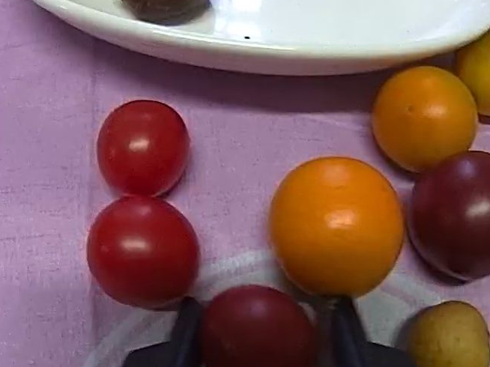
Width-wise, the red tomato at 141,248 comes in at 2.9 centimetres.
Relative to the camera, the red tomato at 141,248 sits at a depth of 10.8 centimetres.
